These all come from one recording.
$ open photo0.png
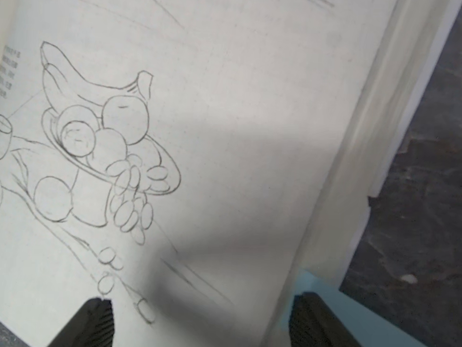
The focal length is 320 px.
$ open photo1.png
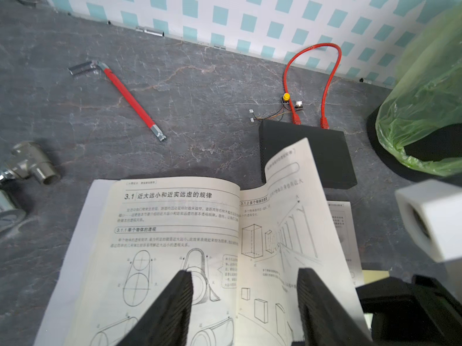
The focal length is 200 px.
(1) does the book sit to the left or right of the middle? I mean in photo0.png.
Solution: left
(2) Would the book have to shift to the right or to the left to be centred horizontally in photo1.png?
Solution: right
